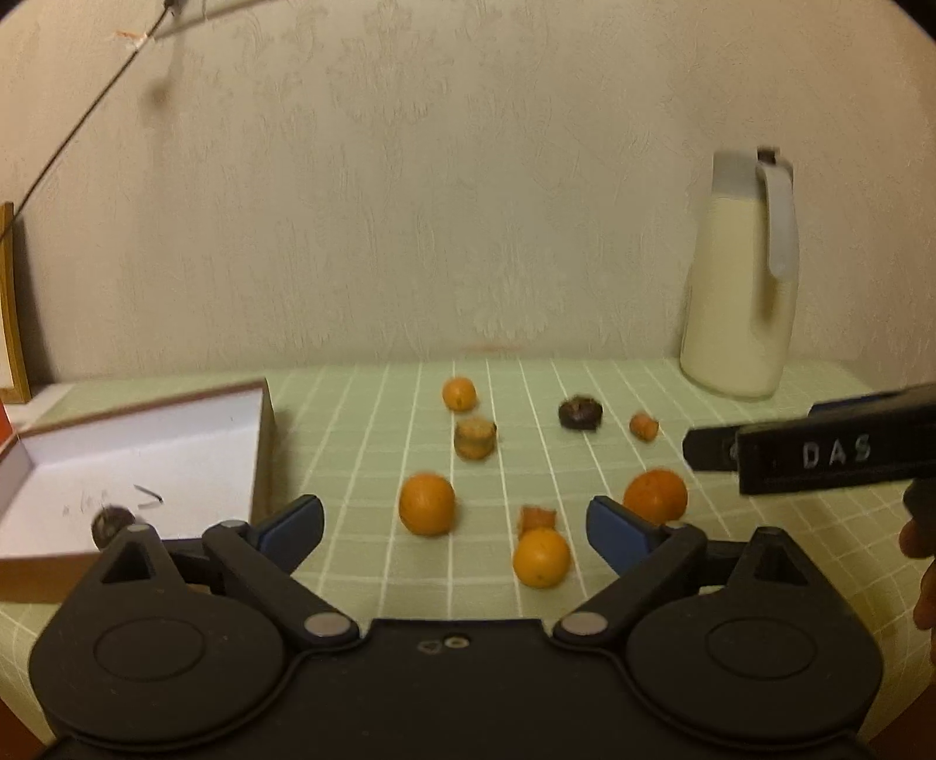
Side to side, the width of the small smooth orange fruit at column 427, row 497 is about 3.4 cm.
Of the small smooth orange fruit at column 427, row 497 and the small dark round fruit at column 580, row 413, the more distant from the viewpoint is the small dark round fruit.
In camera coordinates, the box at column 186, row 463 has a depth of 33.2 cm.
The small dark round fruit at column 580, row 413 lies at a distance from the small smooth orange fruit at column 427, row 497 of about 17.3 cm.
